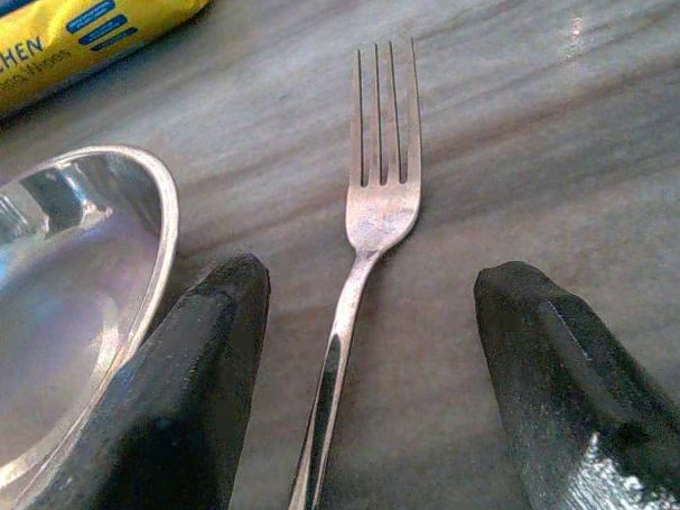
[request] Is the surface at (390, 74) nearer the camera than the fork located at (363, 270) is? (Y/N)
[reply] N
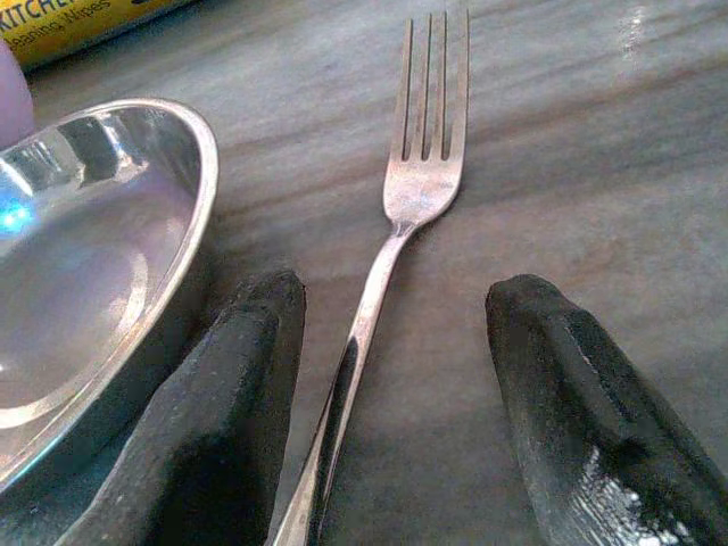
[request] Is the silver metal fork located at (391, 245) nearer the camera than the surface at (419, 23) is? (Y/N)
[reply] Y
